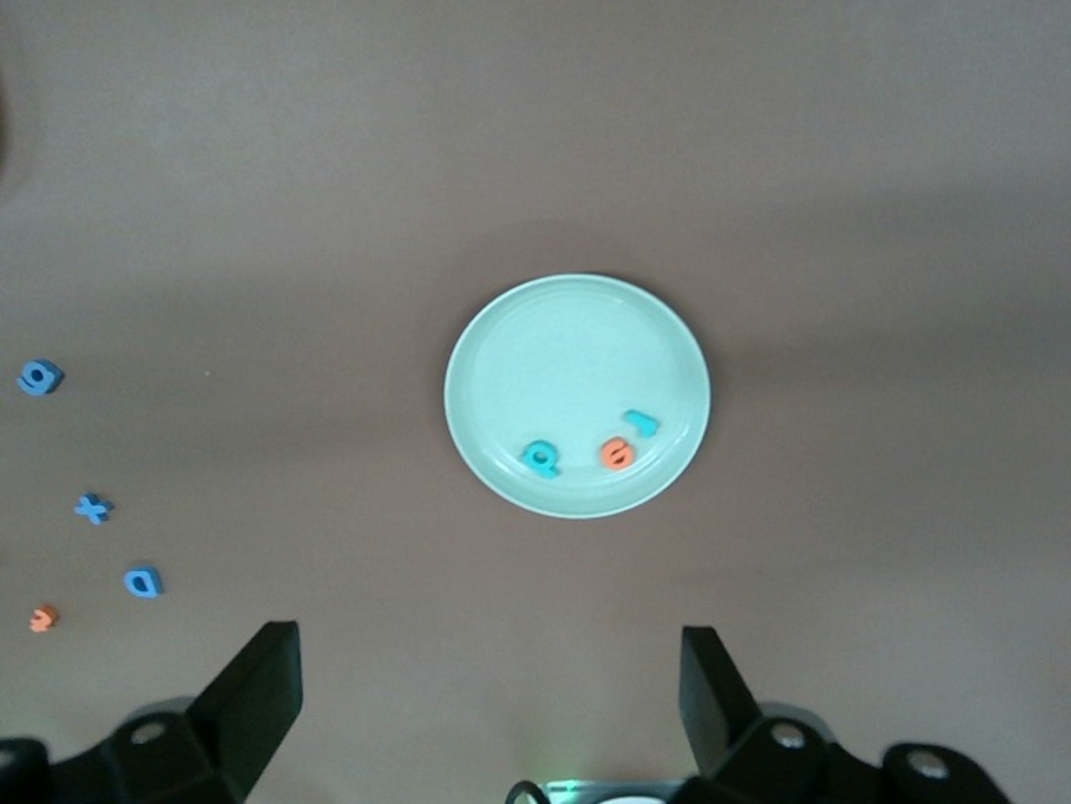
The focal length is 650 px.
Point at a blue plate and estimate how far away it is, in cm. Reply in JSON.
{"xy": [574, 364], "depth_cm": 49.5}
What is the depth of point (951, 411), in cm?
48.7
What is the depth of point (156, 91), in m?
0.446
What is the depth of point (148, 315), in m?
0.513
